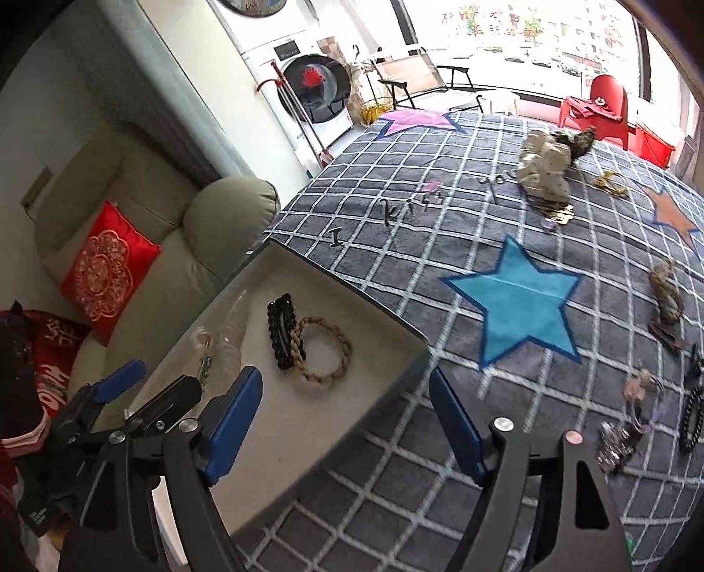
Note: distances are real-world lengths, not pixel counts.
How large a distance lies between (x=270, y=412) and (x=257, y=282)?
14.6 cm

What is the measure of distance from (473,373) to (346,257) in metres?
0.17

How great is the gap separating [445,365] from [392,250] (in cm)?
12.7

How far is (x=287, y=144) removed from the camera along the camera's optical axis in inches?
43.22

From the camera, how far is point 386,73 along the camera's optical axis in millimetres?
1124

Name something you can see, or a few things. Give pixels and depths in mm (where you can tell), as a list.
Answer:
- tan braided bracelet (323,354)
- black hair clip (284,336): 235 mm
- brownish twisted band (666,292)
- grey checked cloth (396,484): 152 mm
- blue star (517,303): 189 mm
- black chain-like clip (691,419)

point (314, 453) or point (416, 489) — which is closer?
point (416, 489)

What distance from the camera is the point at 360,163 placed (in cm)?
38.1

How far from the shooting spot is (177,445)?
6.1 cm

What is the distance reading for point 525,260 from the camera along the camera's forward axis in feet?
0.67

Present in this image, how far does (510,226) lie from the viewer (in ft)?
0.75

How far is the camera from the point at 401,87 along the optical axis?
103.0 cm

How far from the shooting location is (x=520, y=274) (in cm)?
20.0

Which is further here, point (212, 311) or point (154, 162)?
point (154, 162)

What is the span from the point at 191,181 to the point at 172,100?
376 millimetres

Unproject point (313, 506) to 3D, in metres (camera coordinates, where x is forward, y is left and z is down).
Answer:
(0.159, 0.023, 0.153)

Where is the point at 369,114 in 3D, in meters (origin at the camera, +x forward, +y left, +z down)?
(1.694, -0.189, -1.410)

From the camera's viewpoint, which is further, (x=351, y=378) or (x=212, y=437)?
(x=351, y=378)
